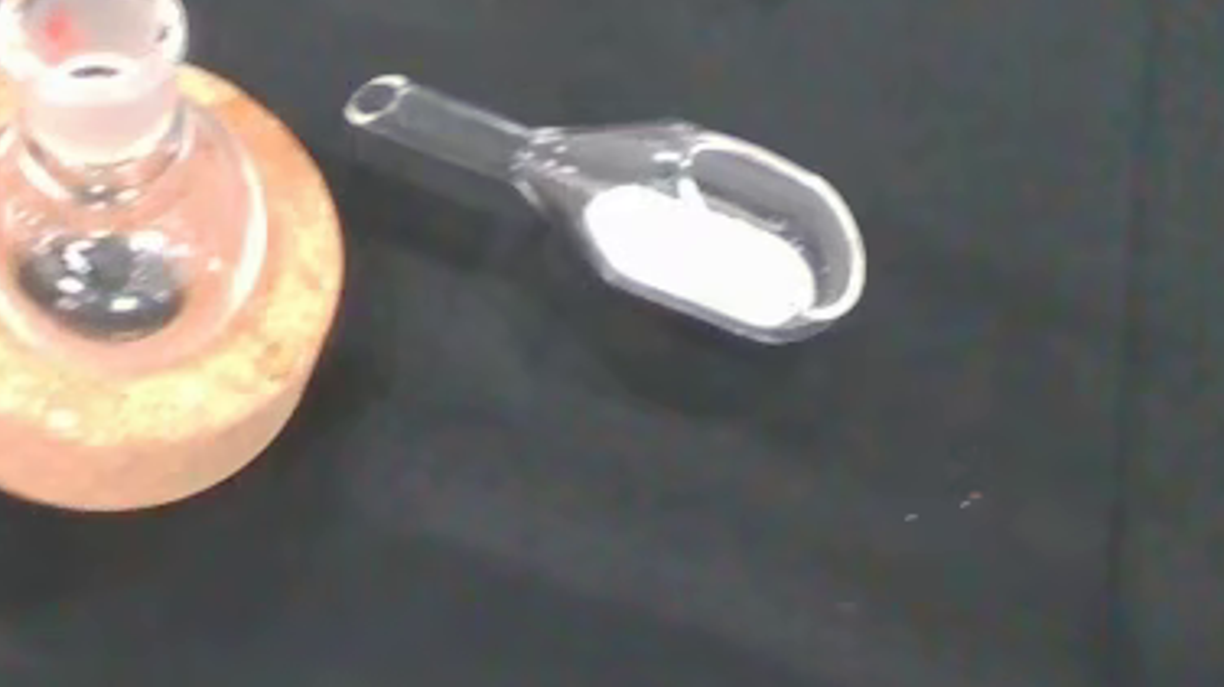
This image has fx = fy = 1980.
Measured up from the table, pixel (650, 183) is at 19 mm.
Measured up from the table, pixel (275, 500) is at 0 mm.
